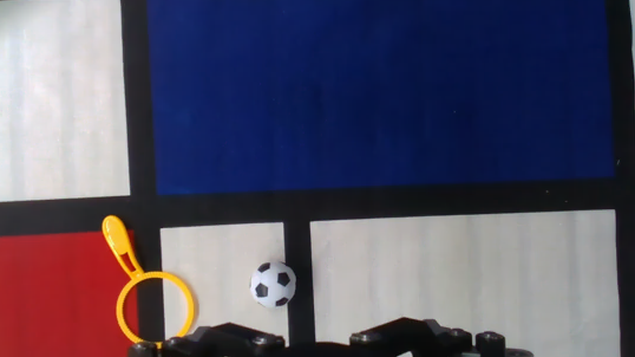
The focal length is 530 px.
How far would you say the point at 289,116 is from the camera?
42.1 centimetres

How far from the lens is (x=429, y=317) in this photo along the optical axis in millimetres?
421

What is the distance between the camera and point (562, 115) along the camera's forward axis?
1.380ft

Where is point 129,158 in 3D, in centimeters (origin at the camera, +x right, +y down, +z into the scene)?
(-14.7, -1.5, 42.2)

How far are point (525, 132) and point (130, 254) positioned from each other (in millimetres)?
324

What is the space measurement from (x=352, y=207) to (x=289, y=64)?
0.123 meters

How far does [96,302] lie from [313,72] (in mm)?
247

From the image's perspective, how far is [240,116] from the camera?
421mm

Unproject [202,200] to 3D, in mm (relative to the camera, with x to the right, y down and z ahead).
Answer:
(-91, 17, 421)

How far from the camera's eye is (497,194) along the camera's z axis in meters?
0.421

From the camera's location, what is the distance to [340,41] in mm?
421

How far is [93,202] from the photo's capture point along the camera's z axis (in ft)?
1.383

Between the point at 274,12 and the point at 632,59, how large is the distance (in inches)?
11.26

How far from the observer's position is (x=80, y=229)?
42.2 centimetres

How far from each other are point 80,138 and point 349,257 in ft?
0.755

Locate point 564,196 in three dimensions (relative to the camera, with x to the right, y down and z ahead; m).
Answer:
(0.196, 0.014, 0.421)

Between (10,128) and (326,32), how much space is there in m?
0.258

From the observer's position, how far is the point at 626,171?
1.381 feet
